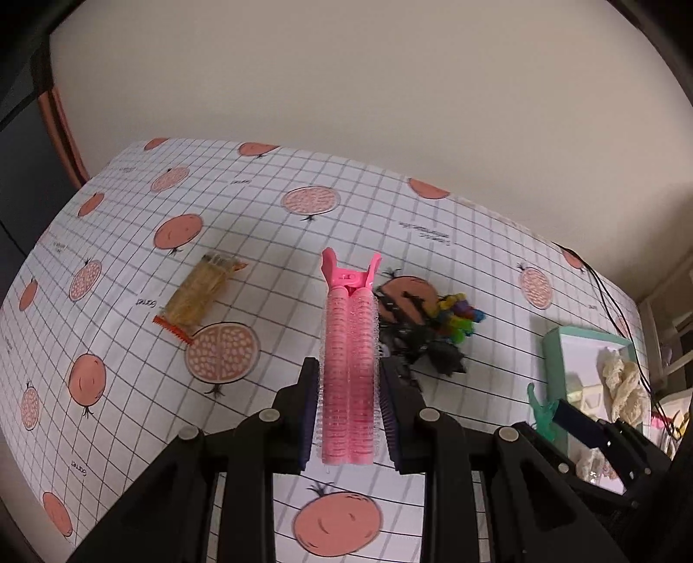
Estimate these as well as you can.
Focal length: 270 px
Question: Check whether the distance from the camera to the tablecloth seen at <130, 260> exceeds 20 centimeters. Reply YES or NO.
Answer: YES

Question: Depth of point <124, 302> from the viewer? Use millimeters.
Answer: Around 225 millimeters

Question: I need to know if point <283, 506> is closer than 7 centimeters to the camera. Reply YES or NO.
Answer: NO

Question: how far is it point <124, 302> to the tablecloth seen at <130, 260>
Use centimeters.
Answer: Around 6.3 centimeters

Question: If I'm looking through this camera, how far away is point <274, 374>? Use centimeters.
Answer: Around 21.2 centimeters

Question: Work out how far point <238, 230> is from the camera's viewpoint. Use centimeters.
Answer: Around 28.8 centimeters

